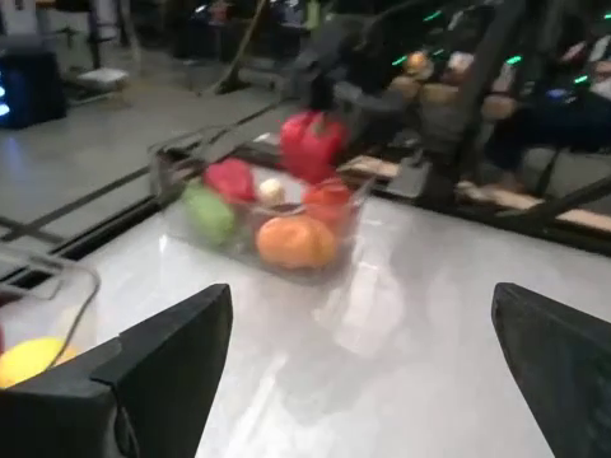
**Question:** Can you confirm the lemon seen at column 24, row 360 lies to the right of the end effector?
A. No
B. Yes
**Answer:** A. No

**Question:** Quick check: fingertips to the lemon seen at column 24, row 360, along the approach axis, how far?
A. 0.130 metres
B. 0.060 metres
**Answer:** A. 0.130 metres

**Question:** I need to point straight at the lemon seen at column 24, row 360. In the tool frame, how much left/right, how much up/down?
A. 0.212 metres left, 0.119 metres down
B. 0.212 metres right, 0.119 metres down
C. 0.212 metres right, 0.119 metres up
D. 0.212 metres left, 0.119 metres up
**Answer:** A. 0.212 metres left, 0.119 metres down

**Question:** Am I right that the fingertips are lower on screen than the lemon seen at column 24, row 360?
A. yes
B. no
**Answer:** B. no

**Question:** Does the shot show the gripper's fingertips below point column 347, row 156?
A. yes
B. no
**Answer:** A. yes

